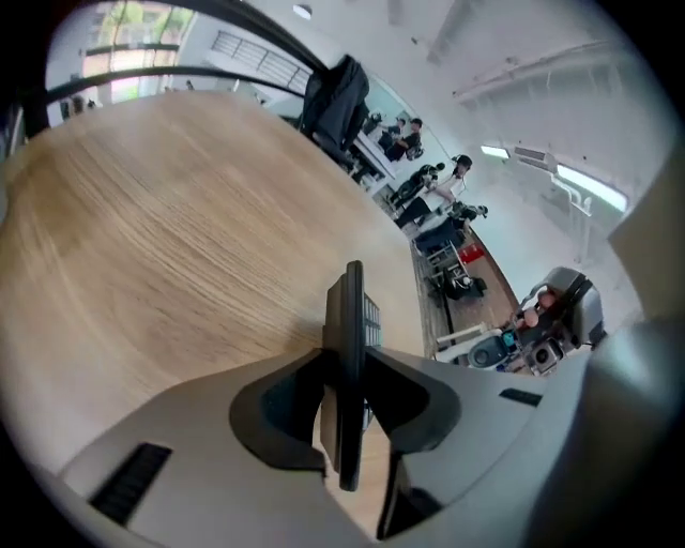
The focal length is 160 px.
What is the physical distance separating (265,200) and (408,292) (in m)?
0.337

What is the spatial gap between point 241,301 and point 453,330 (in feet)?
11.697

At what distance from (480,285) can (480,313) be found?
0.530m

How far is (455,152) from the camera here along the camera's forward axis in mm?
3595

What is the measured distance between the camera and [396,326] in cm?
26.7

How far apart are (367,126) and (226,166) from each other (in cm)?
309.8

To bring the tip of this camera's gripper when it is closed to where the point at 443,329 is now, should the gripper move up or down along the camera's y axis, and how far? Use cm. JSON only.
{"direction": "down", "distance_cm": 100.6}

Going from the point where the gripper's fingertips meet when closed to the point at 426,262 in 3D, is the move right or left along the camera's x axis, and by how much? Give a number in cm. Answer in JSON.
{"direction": "right", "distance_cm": 202.4}

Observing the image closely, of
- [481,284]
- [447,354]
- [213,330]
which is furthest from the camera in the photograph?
[481,284]

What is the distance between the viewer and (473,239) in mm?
3298

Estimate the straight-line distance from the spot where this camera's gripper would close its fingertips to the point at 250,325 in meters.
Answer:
0.084

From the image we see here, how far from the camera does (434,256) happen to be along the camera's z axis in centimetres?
364.3

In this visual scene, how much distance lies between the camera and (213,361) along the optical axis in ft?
0.301

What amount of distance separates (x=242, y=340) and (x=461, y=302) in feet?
12.229

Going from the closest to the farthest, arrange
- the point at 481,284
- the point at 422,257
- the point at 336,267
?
the point at 336,267 < the point at 481,284 < the point at 422,257

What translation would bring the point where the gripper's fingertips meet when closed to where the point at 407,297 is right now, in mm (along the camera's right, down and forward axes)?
(143, 4, 238)

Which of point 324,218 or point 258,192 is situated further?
point 324,218

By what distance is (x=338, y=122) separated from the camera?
0.799 meters

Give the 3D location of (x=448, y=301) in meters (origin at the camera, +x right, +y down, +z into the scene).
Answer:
(2.275, 0.624, 2.997)

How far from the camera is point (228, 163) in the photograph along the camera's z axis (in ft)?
0.576

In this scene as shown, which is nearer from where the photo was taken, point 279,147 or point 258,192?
point 258,192

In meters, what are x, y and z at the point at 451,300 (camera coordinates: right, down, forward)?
(2.311, 0.599, 2.973)

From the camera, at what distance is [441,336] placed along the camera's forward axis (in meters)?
2.426

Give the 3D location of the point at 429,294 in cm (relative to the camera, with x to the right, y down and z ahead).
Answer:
(170.0, 44.4, 283.8)

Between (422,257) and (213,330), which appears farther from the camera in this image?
(422,257)

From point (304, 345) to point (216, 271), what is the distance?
0.105m

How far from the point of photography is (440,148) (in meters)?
3.685
